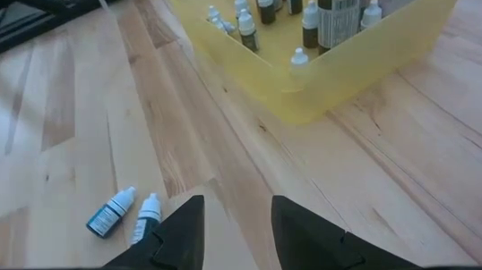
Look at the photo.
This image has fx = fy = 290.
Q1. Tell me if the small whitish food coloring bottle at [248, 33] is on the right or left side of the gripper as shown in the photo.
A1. right

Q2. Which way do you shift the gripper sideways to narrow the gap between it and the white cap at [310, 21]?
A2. right

